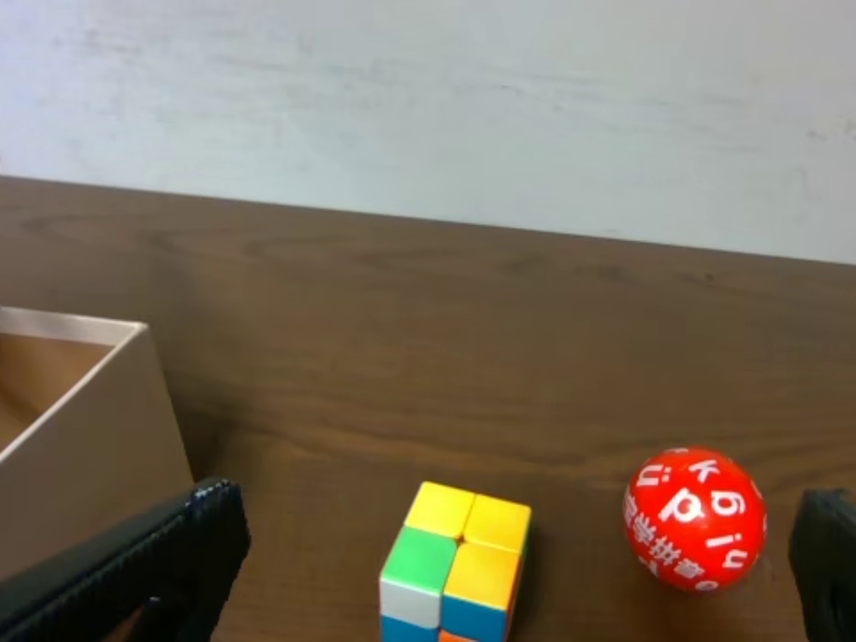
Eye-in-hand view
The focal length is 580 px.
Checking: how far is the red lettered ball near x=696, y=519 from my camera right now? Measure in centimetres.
Roughly 24.1 centimetres from the viewpoint.

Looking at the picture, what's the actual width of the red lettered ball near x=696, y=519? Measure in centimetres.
5.9 centimetres wide.

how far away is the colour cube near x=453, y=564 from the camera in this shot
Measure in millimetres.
217 millimetres from the camera.

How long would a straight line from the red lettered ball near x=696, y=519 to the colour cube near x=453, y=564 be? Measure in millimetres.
About 102 millimetres.

